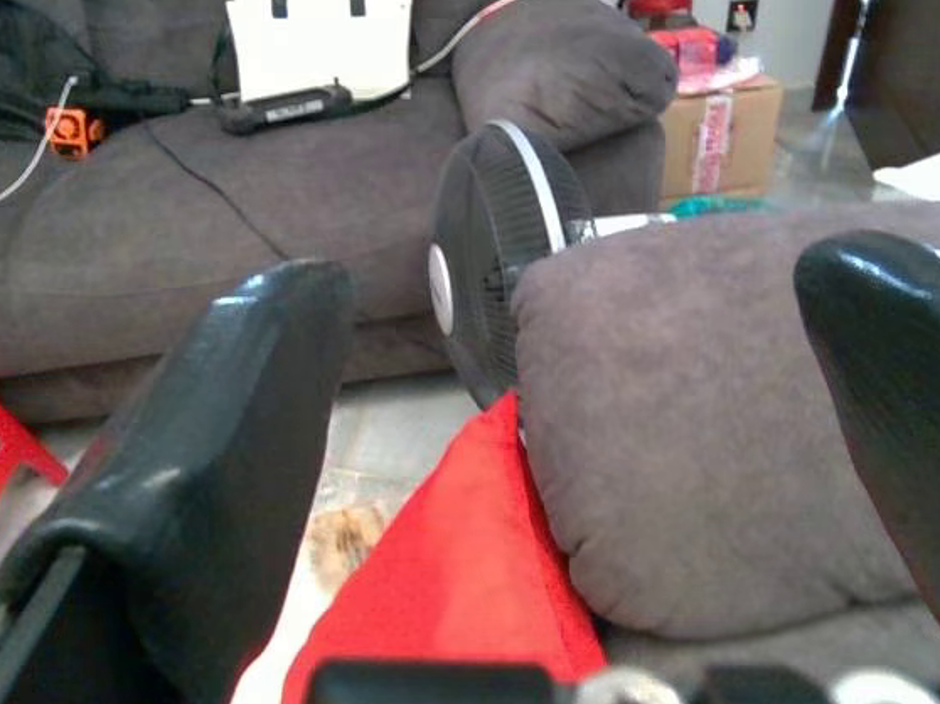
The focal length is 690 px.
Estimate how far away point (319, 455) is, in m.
0.09
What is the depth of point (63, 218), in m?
0.96
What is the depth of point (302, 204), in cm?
93.8
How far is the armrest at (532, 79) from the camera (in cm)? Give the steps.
Actual span ≈ 26.7 cm
Endpoints: (462, 105), (647, 37)
Span in the image = √((647 - 462)² + (105 - 37)²) = 197 px
Distance from the camera = focal length × actual span / span in the image = 690 × 26.7 / 197 = 93.5 cm
